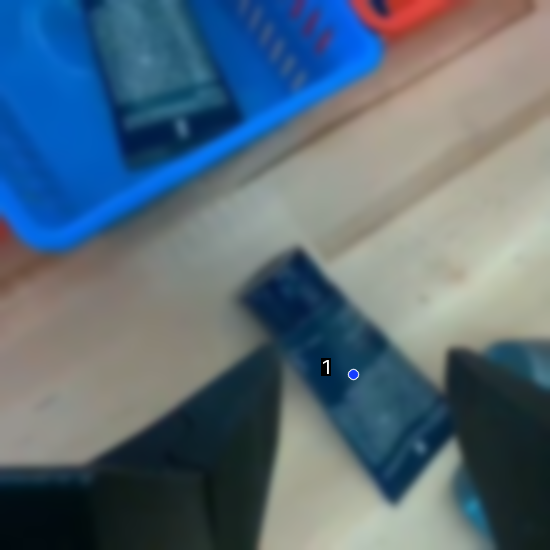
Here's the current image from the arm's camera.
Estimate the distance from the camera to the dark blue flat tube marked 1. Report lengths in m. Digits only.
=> 0.174
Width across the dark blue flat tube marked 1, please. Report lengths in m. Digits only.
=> 0.035
